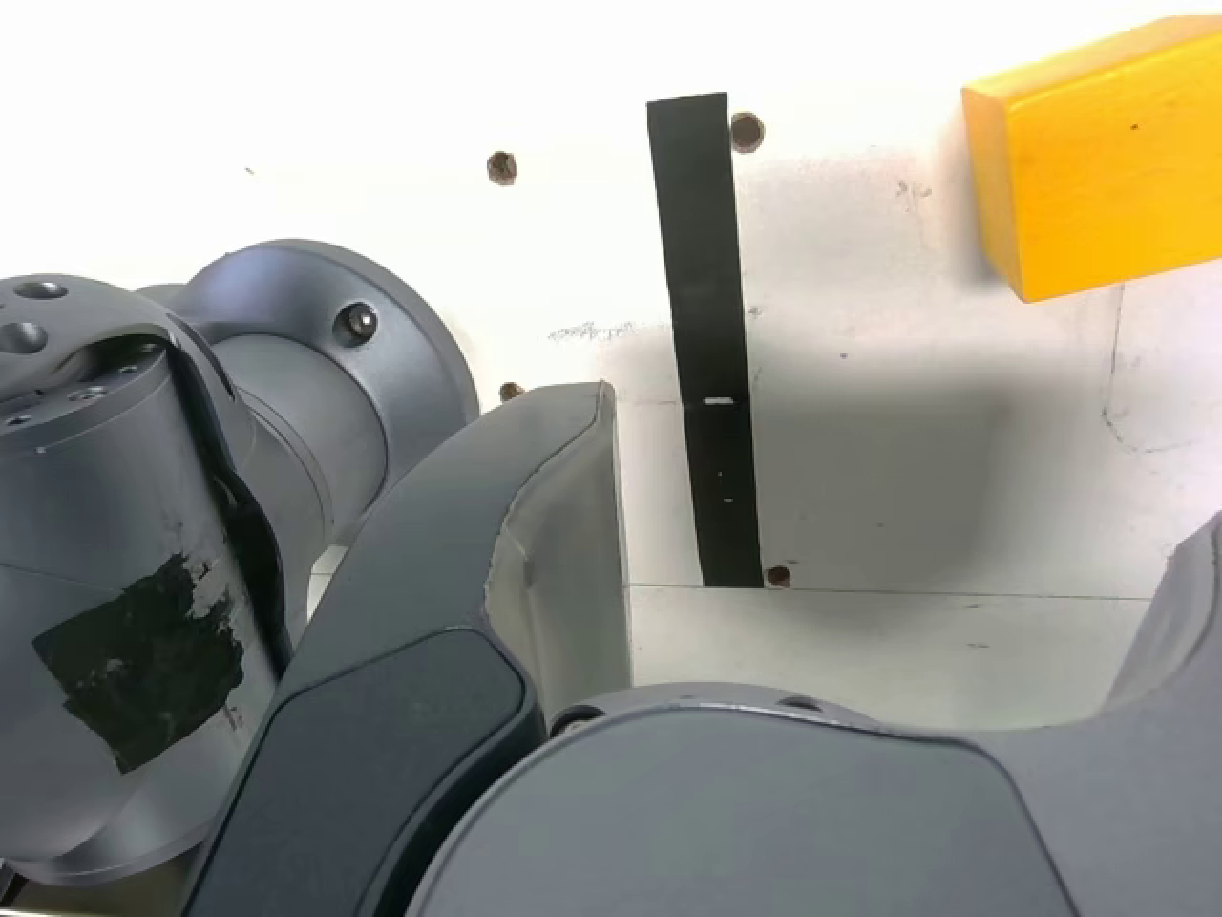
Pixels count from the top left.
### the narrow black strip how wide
I'd say 2.0 centimetres.

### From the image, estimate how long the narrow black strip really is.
It's about 14.8 centimetres long.

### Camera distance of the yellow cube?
Close to 13.4 centimetres.

